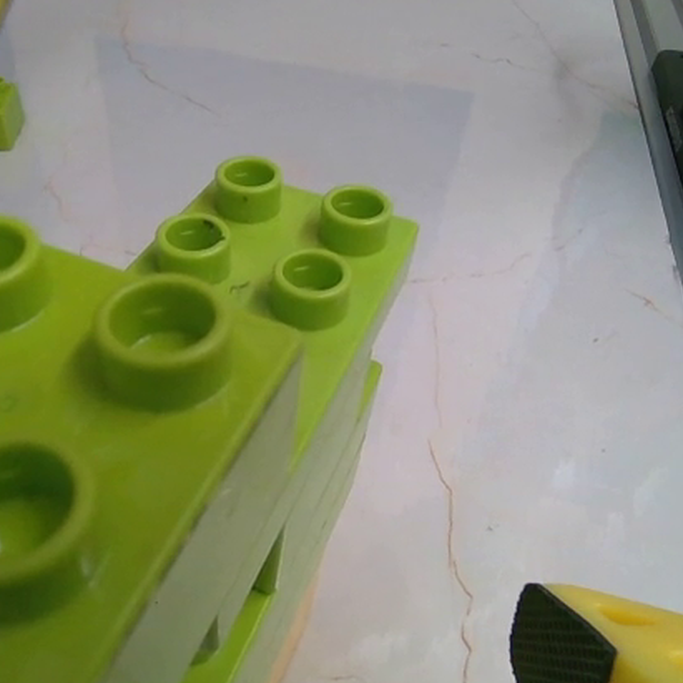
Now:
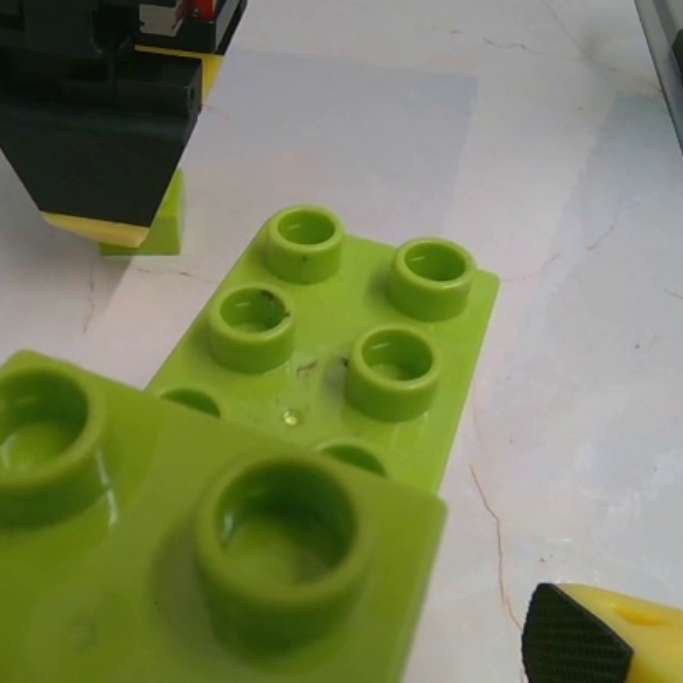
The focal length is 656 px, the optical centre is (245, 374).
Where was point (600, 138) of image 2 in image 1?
[576, 149]
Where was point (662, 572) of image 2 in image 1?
[602, 543]
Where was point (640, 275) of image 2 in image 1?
[604, 275]
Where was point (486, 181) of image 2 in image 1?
[463, 184]
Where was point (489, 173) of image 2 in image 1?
[467, 177]
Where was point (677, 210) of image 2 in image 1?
[644, 218]
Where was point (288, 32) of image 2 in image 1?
[284, 39]
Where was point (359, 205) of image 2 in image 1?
hidden
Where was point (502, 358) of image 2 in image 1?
[466, 345]
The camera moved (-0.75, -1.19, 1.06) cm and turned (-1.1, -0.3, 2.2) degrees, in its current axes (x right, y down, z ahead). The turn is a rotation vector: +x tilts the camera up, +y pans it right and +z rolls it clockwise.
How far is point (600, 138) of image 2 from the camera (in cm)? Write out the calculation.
Match in image 1: (576, 149)
Lens distortion: small
With the camera's turn undone = (576, 149) rotated by (1.1, 0.3, -2.2) degrees = (573, 121)
Disparity in x = 573 − 600 = -27 px
Pixels from centre = 573 − 245 = 328 px
Depth = (focal length × move right − pixels from centre × move ahead) / disparity = (656 × (-0.75) − 328 × 1.06) / (-27) = (-492 − 347.68) / (-27) = -839.68 / (-27) = 31.1 cm
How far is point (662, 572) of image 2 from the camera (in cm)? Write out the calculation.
Match in image 1: (602, 543)
Lens distortion: small
With the camera's turn undone = (602, 543) rotated by (1.1, 0.3, -2.2) degrees = (611, 516)
Disparity in y = 516 − 572 = -56 px
Pixels from centre = 516 − 374 = 142 px
Depth = (focal length × move down − pixels from centre × move ahead) / disparity = (656 × (-1.19) − 142 × 1.06) / (-56) = (-780.64 − 150.52) / (-56) = -931.16 / (-56) = 16.6 cm
